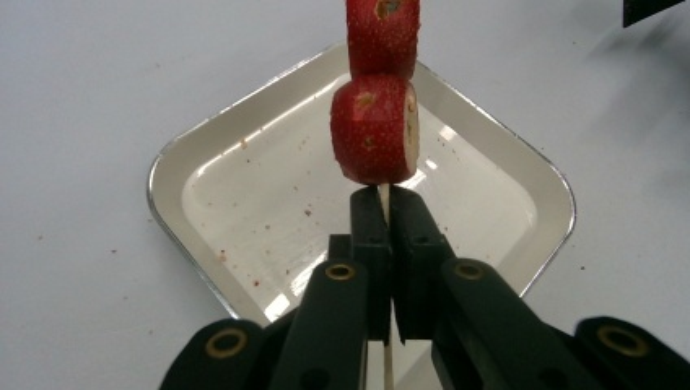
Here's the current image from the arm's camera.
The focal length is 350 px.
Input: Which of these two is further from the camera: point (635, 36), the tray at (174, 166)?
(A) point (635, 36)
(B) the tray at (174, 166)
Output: (A)
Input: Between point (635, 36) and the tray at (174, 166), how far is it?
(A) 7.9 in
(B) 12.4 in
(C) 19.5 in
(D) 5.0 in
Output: (B)
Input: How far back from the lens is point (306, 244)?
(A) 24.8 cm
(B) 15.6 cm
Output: (B)
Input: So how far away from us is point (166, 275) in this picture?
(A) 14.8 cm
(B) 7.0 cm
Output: (A)
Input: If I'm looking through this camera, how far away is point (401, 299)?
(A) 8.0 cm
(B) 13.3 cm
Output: (A)
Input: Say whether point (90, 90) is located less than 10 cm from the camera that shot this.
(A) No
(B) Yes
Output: (A)
